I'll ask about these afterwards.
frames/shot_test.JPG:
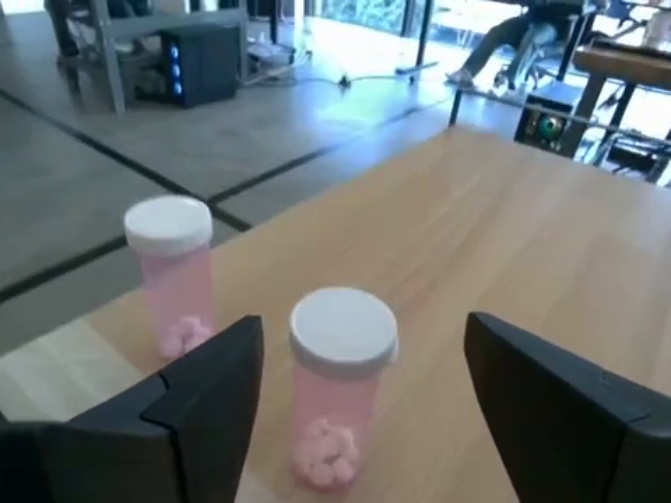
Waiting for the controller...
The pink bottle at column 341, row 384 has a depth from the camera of 0.11 m.
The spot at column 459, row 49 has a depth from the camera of 4.25 m.
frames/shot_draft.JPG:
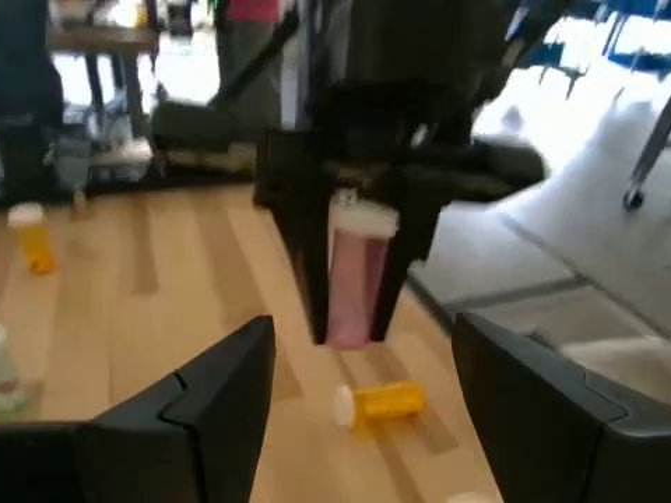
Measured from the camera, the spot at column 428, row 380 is 0.36 m away.
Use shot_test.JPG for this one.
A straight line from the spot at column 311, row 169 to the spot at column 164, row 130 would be 1.04 m long.
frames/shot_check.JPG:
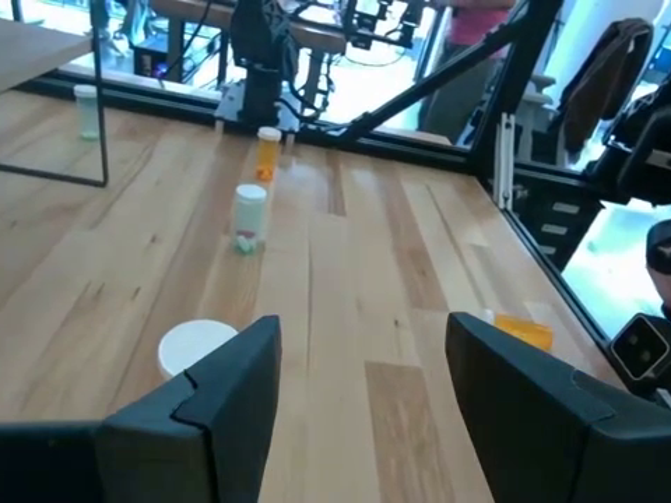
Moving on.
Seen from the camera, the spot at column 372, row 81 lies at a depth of 2.99 m.
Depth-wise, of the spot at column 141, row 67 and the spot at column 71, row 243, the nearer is the spot at column 71, row 243.
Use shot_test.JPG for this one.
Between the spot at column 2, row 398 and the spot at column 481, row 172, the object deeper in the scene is the spot at column 481, row 172.
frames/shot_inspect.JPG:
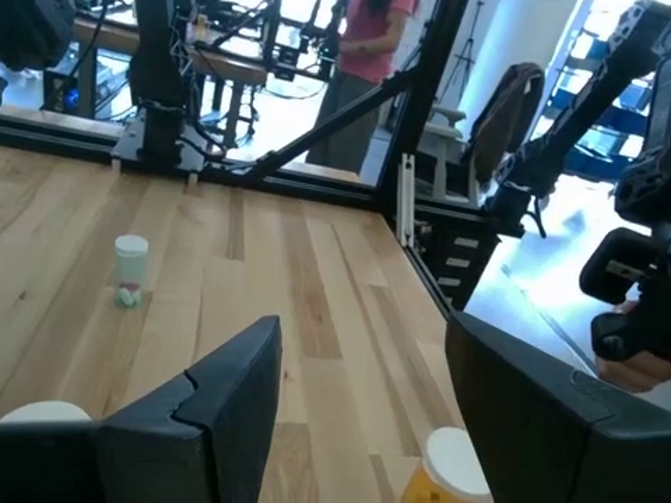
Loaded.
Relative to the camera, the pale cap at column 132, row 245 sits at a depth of 0.37 m.
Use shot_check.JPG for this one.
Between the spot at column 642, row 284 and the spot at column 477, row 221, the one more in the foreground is the spot at column 477, row 221.
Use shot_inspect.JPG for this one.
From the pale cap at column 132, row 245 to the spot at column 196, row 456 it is 0.36 m.
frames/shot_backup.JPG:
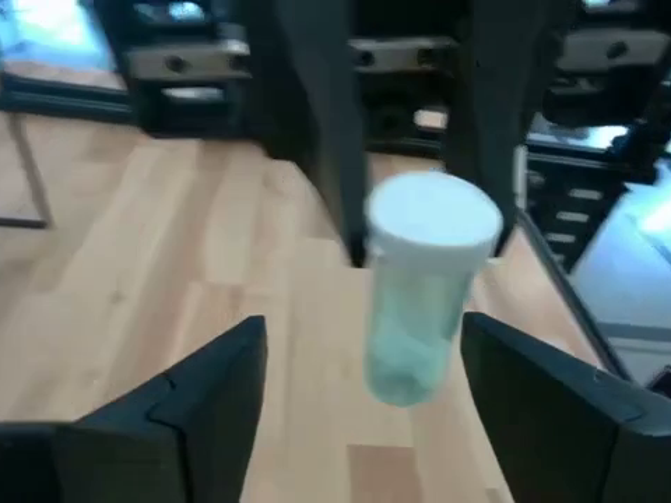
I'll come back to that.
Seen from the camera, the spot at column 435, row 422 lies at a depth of 0.33 m.
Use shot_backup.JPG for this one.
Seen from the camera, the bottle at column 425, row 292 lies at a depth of 0.09 m.
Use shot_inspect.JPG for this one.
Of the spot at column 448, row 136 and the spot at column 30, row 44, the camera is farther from the spot at column 448, row 136.
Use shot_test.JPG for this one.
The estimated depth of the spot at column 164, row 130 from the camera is 2.86 m.
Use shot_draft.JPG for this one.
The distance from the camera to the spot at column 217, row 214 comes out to 0.56 m.
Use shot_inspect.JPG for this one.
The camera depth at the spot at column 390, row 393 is 0.40 m.
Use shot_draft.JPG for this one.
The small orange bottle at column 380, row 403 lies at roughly 0.32 m from the camera.
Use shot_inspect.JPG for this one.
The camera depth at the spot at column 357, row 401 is 0.38 m.
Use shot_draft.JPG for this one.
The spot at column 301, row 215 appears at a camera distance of 0.19 m.
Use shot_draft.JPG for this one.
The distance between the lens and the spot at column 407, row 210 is 0.20 m.
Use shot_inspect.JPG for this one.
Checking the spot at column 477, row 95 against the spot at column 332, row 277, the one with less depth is the spot at column 332, row 277.
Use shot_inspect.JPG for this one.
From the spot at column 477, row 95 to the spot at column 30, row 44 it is 4.07 m.
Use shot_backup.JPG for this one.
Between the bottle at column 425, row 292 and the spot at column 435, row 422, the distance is 0.27 m.
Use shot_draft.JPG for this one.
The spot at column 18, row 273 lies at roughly 0.42 m from the camera.
